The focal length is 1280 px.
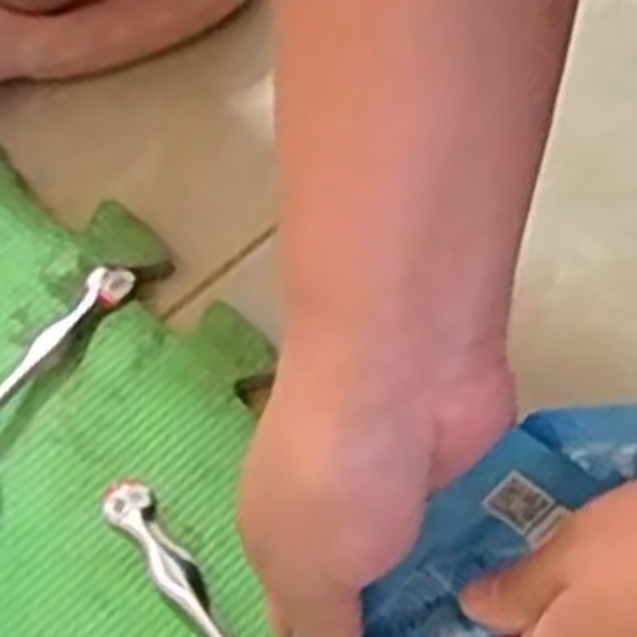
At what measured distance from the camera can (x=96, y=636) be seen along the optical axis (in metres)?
0.421

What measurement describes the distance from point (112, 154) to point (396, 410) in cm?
27.0

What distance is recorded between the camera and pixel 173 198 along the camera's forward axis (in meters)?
0.521

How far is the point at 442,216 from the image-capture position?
0.957 ft

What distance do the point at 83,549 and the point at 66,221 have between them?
0.462 ft

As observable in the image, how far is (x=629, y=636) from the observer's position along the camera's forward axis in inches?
10.49

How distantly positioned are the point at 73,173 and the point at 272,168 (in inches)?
3.14

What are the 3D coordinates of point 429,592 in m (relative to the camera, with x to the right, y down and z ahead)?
(0.030, 0.075, 0.344)

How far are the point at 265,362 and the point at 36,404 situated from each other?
83 millimetres

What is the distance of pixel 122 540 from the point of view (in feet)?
1.435

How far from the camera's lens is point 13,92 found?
0.544 meters

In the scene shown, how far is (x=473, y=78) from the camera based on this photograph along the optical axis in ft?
0.923

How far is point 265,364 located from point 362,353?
0.176m

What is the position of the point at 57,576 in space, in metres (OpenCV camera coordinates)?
(-0.089, 0.088, 0.433)

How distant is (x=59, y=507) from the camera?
44.5 centimetres

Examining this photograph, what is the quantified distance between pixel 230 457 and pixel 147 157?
144mm

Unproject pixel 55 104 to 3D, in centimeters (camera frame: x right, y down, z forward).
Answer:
(-10.8, -8.7, 54.7)

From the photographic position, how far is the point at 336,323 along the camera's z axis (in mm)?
292
